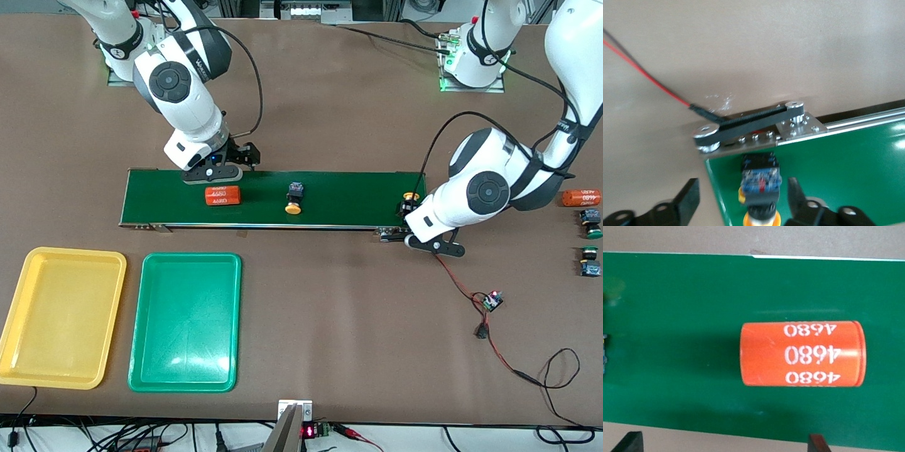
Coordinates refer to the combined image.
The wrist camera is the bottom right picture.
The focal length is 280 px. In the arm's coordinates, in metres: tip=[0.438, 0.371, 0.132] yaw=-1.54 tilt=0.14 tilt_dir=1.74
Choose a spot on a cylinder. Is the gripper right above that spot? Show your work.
Cylinder: at (802, 354)
Where the gripper would land: (744, 399)
Offset right in the image ≈ 0.043 m
Offset up in the image ≈ 0.048 m
Image right, in the arm's axes = (cos(yaw), sin(yaw)) = (cos(-1.54), sin(-1.54)) = (0.031, -1.000)
Image up, in the arm's axes = (-sin(yaw), cos(yaw)) = (1.000, 0.031)
Move = offset right × image right + offset up × image up = 0.043 × (0.031, -1.000) + 0.048 × (1.000, 0.031) = (0.049, -0.042) m
Goal = tip + move = (0.438, 0.371) + (0.049, -0.042) = (0.487, 0.329) m
Distance to move = √(0.049² + (-0.042)²) = 0.065 m
Lined up (within 0.02 m)? 0.065 ≥ 0.02, so no
